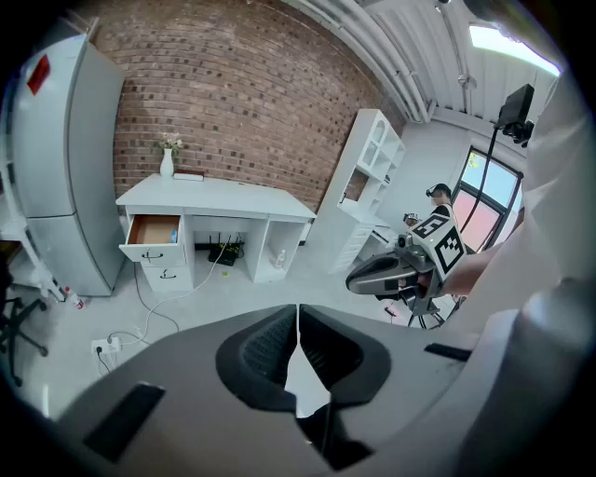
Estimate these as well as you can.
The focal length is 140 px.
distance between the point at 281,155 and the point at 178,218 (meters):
1.13
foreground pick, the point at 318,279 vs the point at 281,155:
point at 281,155
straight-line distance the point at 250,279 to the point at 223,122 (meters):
1.46
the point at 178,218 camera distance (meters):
0.73
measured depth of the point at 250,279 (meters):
1.33
